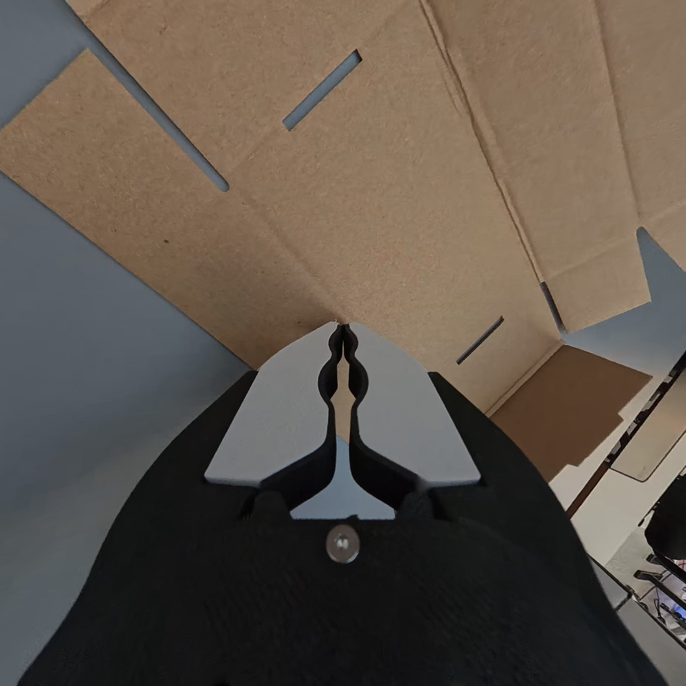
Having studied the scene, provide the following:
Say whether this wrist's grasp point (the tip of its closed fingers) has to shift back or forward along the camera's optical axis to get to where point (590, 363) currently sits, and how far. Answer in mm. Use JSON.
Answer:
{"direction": "forward", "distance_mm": 35}

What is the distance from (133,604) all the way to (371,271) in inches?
5.14

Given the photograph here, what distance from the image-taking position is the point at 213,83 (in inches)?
3.93

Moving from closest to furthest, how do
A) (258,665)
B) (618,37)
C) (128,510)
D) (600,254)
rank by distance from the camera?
(258,665) < (128,510) < (618,37) < (600,254)

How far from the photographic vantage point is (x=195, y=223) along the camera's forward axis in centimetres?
11.2

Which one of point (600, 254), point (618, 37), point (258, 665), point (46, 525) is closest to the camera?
point (258, 665)

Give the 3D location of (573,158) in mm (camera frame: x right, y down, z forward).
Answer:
(112, -90, 140)

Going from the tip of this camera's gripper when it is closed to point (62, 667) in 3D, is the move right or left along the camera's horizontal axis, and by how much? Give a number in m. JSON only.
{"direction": "left", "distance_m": 0.040}

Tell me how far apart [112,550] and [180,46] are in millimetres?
142

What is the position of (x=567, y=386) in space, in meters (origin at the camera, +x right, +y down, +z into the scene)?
(0.140, 0.027, 0.180)

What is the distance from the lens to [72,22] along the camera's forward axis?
0.285ft

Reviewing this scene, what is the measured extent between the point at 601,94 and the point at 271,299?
0.17 m

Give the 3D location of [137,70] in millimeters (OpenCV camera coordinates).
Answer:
(-67, -88, 93)

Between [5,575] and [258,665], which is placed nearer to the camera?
[258,665]

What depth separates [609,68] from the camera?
118mm

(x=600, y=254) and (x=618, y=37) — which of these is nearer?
(x=618, y=37)

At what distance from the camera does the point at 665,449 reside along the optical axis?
0.32 m

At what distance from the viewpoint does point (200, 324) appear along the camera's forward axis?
12.5 cm

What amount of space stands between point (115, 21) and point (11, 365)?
0.12 metres

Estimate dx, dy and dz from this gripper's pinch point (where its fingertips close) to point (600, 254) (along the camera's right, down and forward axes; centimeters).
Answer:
(15.1, -4.4, 2.4)

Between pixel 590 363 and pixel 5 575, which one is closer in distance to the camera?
pixel 5 575

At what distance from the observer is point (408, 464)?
6.7cm

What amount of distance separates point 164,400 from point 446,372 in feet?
0.50

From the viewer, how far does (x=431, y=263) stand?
0.490 ft

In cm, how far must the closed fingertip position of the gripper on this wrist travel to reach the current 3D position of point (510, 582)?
11.2

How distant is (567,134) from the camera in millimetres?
134

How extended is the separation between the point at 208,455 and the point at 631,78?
8.13 inches
